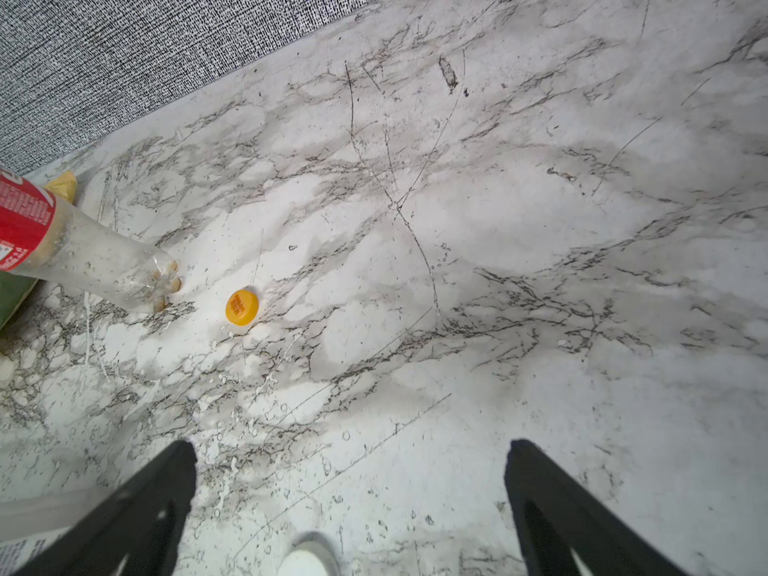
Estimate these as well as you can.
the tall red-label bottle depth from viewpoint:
20.8 cm
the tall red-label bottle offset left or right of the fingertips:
Left by 22.7 cm
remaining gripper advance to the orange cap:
17.5 cm
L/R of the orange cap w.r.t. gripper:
Left
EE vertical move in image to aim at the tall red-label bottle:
Up
